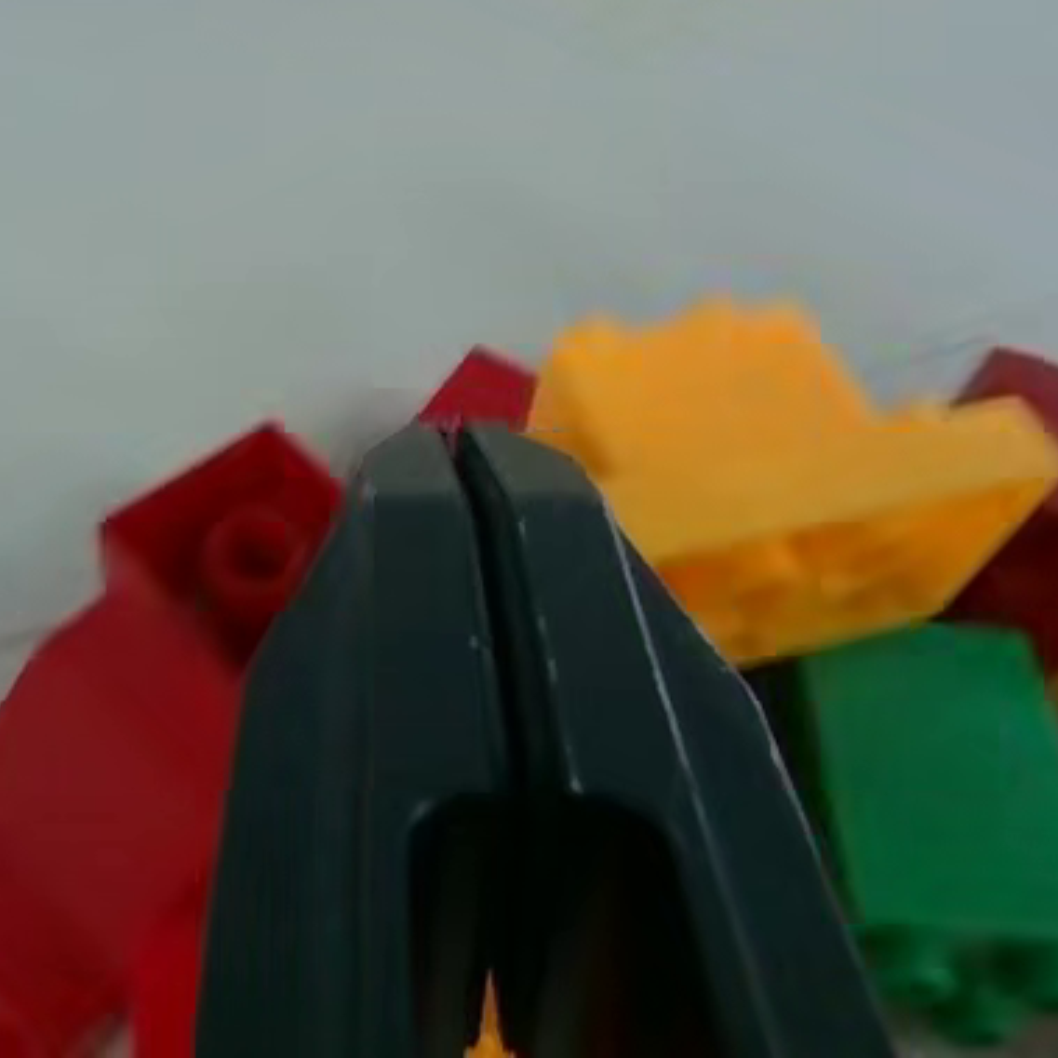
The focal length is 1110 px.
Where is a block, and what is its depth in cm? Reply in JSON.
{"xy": [805, 515], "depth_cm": 11.6}
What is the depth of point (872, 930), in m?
0.11
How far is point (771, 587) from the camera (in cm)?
12.0
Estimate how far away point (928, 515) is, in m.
0.12
